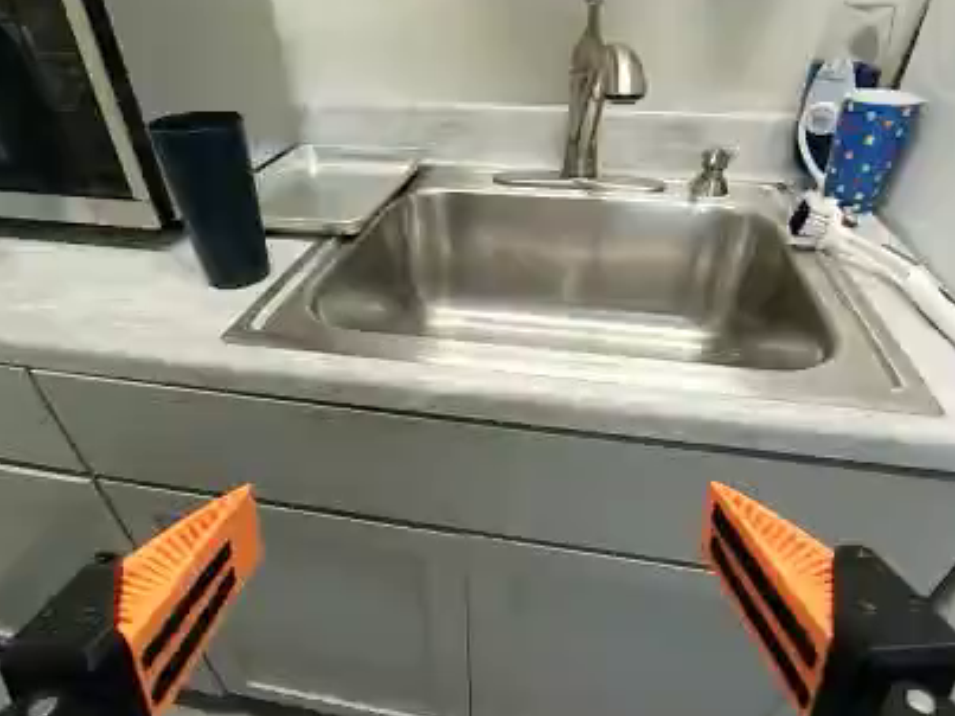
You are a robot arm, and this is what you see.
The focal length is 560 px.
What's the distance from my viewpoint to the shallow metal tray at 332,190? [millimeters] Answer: 793 millimeters
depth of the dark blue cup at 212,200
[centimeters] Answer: 53.5 centimeters
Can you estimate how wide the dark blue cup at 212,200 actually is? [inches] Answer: 3.0 inches
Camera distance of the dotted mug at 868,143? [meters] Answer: 0.664 meters
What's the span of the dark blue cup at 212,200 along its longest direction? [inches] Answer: 7.0 inches
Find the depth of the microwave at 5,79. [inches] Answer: 22.8 inches
